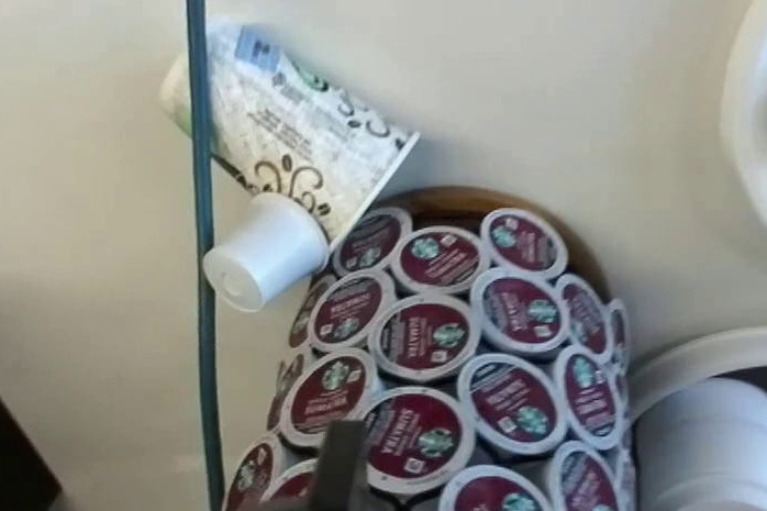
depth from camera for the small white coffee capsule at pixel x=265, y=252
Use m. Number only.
0.383

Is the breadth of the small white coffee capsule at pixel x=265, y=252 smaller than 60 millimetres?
yes

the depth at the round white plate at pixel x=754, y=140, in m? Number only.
0.423

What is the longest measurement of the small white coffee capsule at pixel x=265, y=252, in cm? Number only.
5.8

